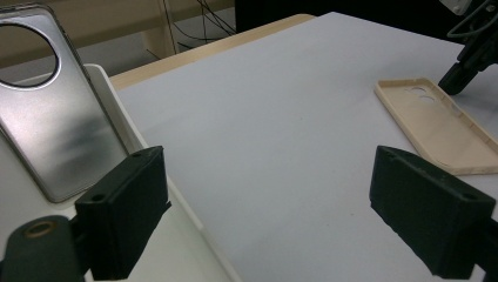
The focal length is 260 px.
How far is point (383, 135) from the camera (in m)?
0.304
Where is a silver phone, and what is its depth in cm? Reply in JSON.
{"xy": [62, 138], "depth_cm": 23.0}
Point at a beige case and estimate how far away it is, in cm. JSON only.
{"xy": [451, 142], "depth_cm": 28.7}
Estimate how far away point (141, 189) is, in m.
0.077
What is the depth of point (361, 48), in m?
0.472
